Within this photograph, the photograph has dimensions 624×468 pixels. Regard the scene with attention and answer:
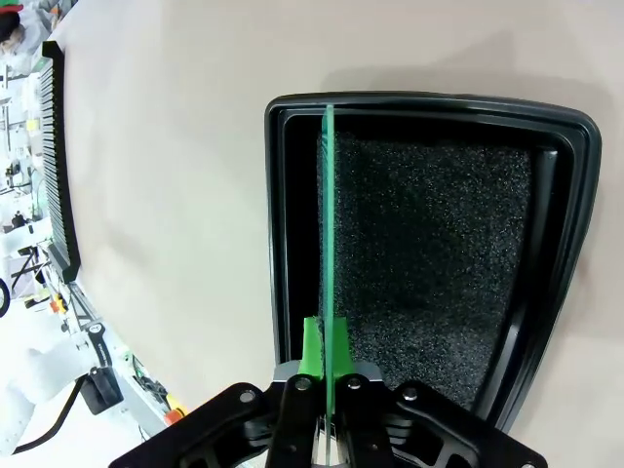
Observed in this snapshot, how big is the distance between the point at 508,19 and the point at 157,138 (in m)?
0.288

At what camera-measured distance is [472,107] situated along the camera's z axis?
0.338ft

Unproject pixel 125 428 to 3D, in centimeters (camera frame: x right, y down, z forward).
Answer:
(-173.5, 172.1, 259.5)

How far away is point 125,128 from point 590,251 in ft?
1.335

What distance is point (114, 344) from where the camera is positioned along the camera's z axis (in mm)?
816

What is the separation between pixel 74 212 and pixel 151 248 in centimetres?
35.6

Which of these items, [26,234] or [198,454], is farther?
[26,234]

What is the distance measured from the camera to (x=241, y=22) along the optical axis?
0.633 ft

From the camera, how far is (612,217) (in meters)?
0.103

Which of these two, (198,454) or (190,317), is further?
(190,317)

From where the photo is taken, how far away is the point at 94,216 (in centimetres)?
47.5

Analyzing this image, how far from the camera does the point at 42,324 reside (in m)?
3.474

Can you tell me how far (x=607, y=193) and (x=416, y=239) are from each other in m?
0.086

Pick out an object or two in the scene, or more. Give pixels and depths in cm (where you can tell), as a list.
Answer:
- circuit board [326, 234]
- black tray [561, 244]: 9.9 cm

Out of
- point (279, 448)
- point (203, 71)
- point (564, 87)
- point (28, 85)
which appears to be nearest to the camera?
point (279, 448)

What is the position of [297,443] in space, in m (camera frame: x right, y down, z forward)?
(-0.004, 0.052, 0.081)

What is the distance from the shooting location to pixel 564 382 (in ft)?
0.420

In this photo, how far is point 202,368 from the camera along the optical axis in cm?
35.5
